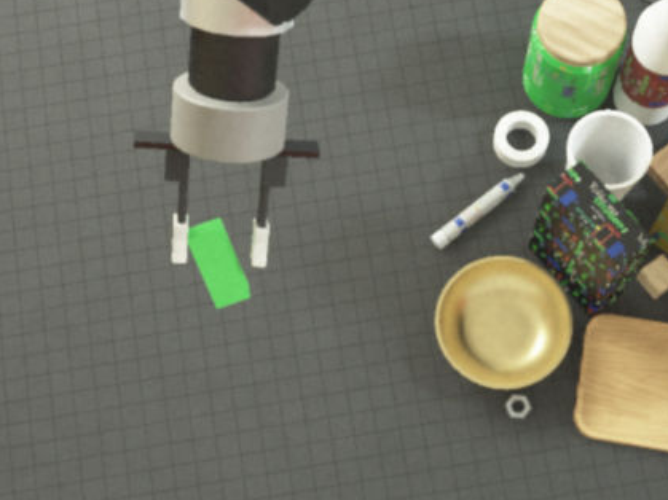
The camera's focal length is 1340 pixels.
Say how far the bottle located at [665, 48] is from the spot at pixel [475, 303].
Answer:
Roughly 0.28 metres.
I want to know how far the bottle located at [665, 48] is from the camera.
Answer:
I'd say 1.13 metres.
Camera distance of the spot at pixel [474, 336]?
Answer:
Estimated at 1.21 metres.
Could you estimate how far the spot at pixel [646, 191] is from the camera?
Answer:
1.25 metres, roughly.
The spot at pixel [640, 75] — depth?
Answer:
I'd say 1.18 metres.
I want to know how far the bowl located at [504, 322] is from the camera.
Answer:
Around 1.22 metres.
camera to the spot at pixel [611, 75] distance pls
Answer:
I'd say 1.21 metres.
